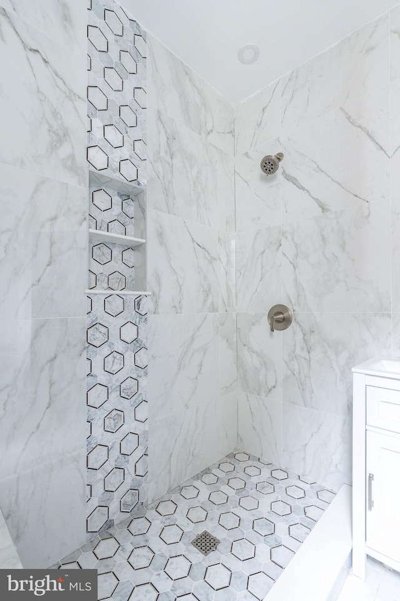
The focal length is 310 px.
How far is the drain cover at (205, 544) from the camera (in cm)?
123.5
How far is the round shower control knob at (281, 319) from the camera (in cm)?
177.0
